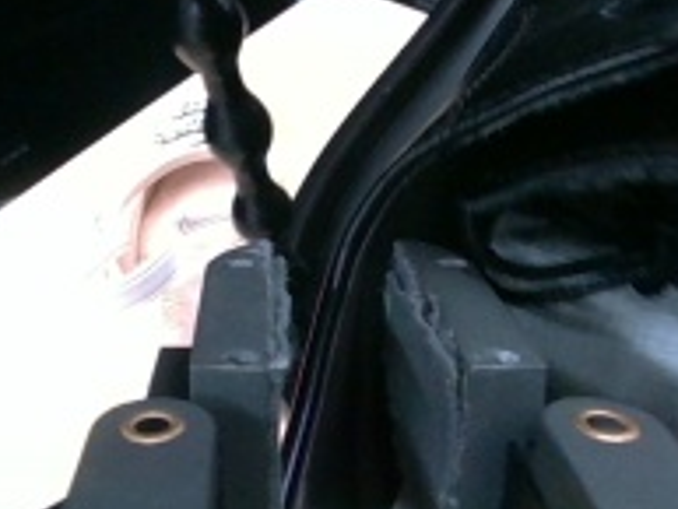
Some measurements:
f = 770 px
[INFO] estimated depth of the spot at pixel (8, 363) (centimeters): 36
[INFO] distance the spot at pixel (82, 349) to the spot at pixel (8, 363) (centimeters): 4
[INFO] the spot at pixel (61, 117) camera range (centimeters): 100
